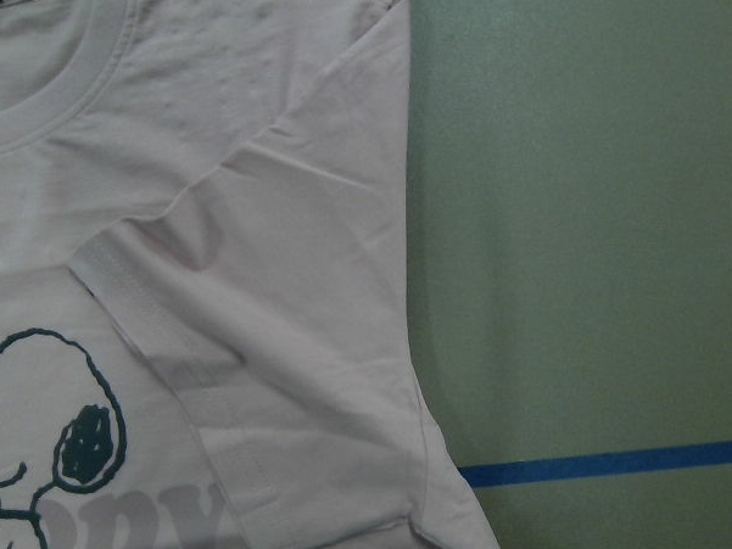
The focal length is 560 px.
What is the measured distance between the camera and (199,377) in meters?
0.258

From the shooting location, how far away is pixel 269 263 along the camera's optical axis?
0.259m

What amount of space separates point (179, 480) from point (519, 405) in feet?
0.520

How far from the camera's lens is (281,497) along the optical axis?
0.830 ft

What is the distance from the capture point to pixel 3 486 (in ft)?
0.859

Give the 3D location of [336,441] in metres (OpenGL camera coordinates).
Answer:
(-0.013, -0.075, -0.253)

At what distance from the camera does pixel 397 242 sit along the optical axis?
258mm

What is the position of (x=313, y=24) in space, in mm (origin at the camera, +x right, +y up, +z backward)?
(-24, 117, -263)

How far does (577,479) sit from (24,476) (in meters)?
0.254

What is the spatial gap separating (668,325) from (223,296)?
201 millimetres

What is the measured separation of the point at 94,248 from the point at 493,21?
21.3cm

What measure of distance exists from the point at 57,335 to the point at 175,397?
2.49 inches

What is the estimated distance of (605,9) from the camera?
25.7 centimetres

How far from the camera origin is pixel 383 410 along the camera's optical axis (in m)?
0.249

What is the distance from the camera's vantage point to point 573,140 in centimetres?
25.6

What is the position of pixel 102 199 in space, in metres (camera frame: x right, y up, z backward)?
(-0.124, 0.036, -0.265)

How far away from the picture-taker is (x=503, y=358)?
0.255 meters

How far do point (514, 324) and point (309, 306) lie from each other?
0.093m
